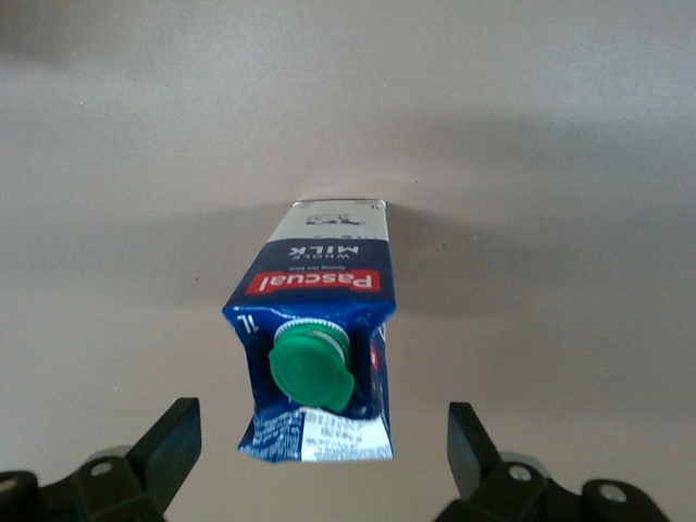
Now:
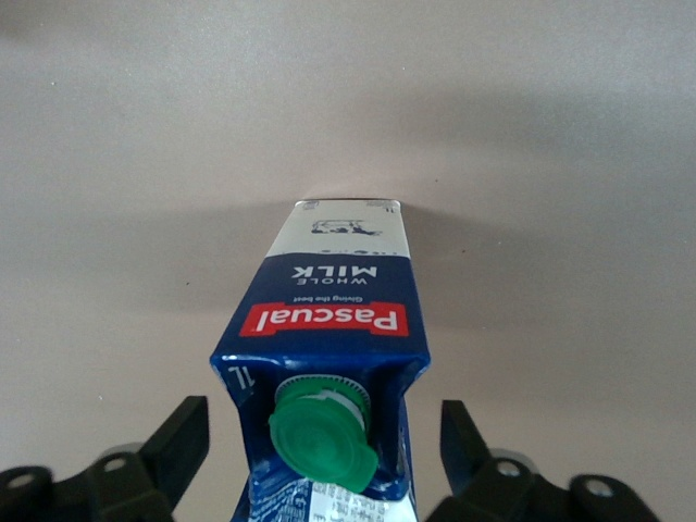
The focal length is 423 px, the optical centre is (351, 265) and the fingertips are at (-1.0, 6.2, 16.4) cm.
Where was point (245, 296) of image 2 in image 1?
[250, 268]
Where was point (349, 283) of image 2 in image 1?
[335, 257]
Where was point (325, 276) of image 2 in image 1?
[316, 253]
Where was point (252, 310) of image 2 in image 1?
[256, 277]
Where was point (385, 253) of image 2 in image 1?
[367, 237]
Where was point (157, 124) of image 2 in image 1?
[171, 136]
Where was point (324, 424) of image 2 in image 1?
[312, 354]
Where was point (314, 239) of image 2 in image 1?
[308, 228]
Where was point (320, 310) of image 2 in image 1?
[310, 275]
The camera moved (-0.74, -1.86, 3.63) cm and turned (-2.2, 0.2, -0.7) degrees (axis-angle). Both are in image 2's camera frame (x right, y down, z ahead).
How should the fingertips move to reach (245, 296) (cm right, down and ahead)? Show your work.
Same point in image 1: (250, 268)
Lens distortion: small
Corrected for the turn = (250, 268) rotated by (2.2, -0.2, 0.7) degrees = (248, 251)
Disparity in y = 251 - 296 = -45 px
Pixels from centre = 251 - 265 = -14 px
Depth = (focal length * move down - pixels from centre * move ahead) / disparity = (423 * (-1.86) - (-14) * 3.63) / (-45) = (-786.78 - (-50.82)) / (-45) = -735.96 / (-45) = 16.4 cm
Right of the camera = (x - centre x) * depth / focal length = (245 - 351) * 16.4 / 423 = -4.1 cm
Down from the camera = (y - centre y) * depth / focal length = (296 - 265) * 16.4 / 423 = 1.2 cm
From the fingertips = (right, down, depth) - fingertips = (-4.1, 1.2, 16.4) - (-1.0, 6.2, 16.4) = (-3.1, -5.0, 0.0) cm
Would closing now pinch that exact spot? no
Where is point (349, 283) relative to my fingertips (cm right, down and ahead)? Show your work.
Same point in image 1: (335, 257)
Lens distortion: small
Corrected for the turn = (335, 257) rotated by (2.2, -0.2, 0.7) degrees = (334, 241)
Disparity in y = 241 - 283 = -42 px
Pixels from centre = 241 - 265 = -24 px
Depth = (focal length * move down - pixels from centre * move ahead) / disparity = (423 * (-1.86) - (-24) * 3.63) / (-42) = (-786.78 - (-87.12)) / (-42) = -699.66 / (-42) = 16.7 cm
Right of the camera = (x - centre x) * depth / focal length = (349 - 351) * 16.7 / 423 = -0.1 cm
Down from the camera = (y - centre y) * depth / focal length = (283 - 265) * 16.7 / 423 = 0.7 cm
From the fingertips = (right, down, depth) - fingertips = (-0.1, 0.7, 16.7) - (-1.0, 6.2, 16.4) = (0.9, -5.5, 0.3) cm
Would closing now pinch that exact spot? no
